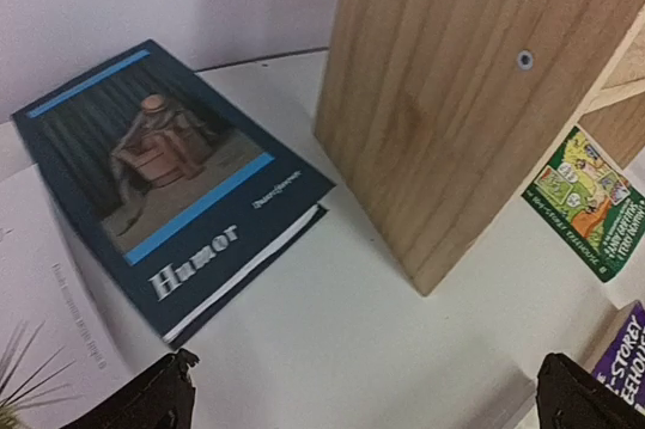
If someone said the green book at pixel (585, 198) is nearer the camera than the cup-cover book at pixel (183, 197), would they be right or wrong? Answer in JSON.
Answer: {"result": "wrong"}
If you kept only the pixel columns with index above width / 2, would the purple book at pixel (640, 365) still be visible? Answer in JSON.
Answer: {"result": "yes"}
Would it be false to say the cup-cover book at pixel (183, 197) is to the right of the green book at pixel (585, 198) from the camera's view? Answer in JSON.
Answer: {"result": "yes"}
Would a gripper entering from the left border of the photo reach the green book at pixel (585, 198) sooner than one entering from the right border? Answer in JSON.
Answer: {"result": "no"}
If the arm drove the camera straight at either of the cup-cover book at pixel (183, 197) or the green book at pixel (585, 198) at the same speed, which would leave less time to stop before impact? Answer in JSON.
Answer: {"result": "the cup-cover book"}
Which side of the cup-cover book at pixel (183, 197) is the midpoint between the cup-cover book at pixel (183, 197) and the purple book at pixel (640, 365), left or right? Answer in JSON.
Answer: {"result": "right"}
